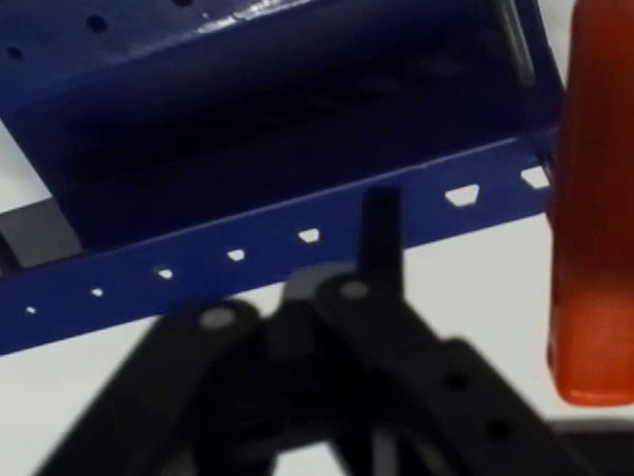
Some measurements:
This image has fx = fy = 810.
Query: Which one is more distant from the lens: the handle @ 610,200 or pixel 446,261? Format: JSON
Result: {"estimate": "pixel 446,261"}
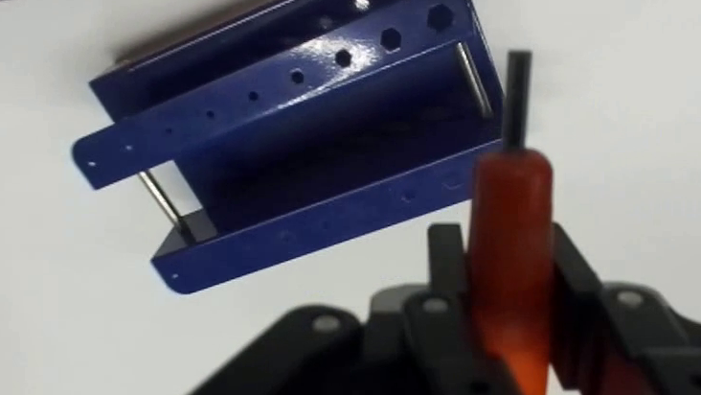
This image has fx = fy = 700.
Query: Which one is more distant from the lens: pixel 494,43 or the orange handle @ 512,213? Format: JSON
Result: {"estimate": "pixel 494,43"}
